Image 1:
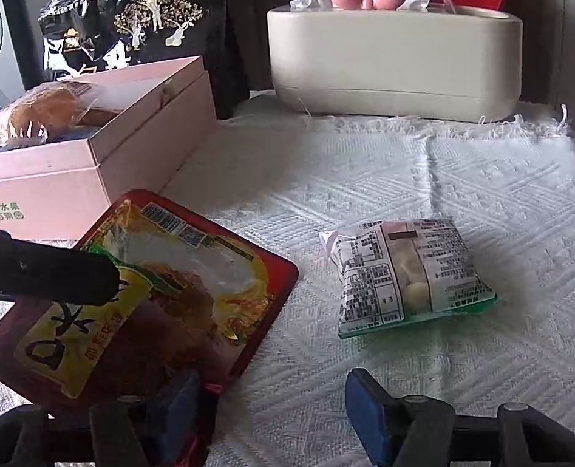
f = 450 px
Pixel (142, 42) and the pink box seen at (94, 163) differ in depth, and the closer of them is the pink box seen at (94, 163).
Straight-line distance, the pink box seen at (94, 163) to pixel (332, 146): 7.3 in.
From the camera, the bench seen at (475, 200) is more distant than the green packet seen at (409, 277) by 3.3 in.
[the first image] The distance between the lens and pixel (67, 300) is 5.4 in.
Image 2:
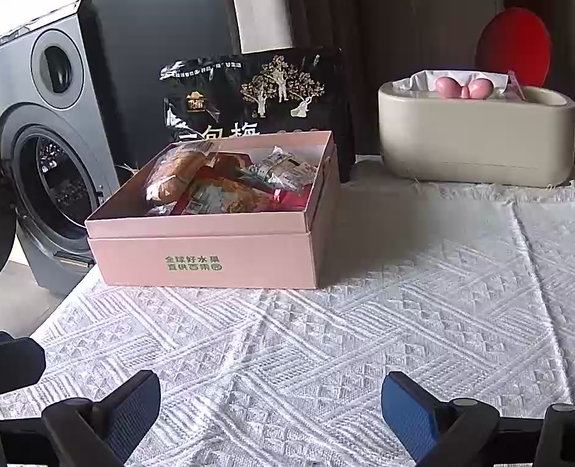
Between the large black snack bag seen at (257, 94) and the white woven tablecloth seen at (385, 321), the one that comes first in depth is the white woven tablecloth.
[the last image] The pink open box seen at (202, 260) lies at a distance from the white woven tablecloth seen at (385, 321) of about 5.9 in.
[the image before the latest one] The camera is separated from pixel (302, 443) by 5.8 in.
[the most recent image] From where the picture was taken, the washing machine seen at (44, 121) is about 37.6 in away.
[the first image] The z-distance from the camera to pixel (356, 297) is 7.3 in.
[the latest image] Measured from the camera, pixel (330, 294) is 13.7 in away.
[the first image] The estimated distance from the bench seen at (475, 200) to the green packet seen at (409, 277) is 4.5 in.
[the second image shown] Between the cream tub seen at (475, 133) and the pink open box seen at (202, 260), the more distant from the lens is the cream tub.
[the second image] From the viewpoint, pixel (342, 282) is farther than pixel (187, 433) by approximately 4.5 in.
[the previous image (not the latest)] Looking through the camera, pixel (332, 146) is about 13.9 in away.
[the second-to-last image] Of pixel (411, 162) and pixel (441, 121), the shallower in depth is pixel (411, 162).
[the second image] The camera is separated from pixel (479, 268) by 13.9 in.
